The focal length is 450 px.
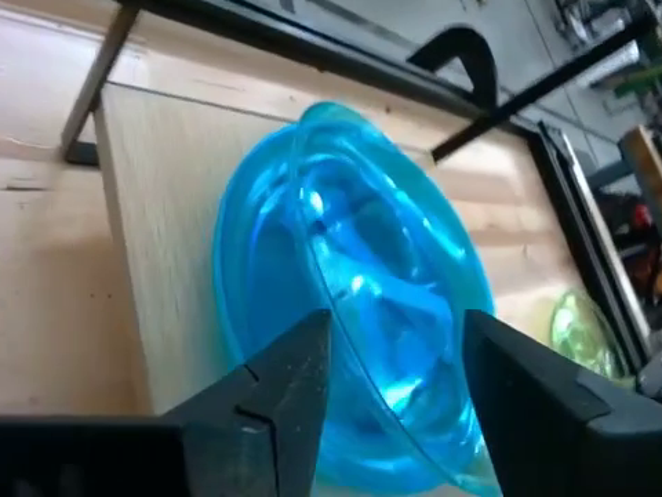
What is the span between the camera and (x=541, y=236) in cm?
47.8

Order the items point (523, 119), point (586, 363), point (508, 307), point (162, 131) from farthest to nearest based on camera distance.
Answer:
1. point (523, 119)
2. point (586, 363)
3. point (508, 307)
4. point (162, 131)

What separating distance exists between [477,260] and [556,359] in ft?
0.55

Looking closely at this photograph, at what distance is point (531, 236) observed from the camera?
461 millimetres

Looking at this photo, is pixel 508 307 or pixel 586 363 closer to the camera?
pixel 508 307

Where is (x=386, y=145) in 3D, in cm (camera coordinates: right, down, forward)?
(2.8, -5.0, 21.8)

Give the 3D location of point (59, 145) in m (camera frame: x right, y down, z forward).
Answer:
(-0.111, -0.042, 0.191)

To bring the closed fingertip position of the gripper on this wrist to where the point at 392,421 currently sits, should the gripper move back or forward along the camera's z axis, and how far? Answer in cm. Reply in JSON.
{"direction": "forward", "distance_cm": 5.2}

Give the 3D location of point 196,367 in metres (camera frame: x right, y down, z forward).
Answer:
(-0.043, 0.038, 0.145)

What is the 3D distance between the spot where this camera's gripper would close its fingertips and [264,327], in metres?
0.06

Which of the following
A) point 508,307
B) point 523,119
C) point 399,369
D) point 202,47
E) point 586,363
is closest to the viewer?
point 399,369

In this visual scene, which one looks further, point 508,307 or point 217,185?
point 508,307

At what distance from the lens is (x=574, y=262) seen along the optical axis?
0.52 meters

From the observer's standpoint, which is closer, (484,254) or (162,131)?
(162,131)

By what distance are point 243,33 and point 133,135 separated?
0.497 feet

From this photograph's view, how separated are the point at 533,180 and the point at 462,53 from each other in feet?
0.58

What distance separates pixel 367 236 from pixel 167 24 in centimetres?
16.4

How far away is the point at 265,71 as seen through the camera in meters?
0.29

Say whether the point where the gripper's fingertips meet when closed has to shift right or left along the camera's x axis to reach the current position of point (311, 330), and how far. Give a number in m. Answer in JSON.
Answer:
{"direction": "left", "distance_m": 0.022}

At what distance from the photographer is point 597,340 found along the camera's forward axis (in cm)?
46.9

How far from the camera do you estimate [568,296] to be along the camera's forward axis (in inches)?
18.21

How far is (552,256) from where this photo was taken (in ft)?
1.57

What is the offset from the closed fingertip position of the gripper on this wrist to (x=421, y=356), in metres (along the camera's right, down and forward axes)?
(0.023, 0.029, 0.092)

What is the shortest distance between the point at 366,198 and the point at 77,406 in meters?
0.14

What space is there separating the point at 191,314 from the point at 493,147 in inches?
16.58

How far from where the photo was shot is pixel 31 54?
19.7cm

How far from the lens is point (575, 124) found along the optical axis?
3662 millimetres
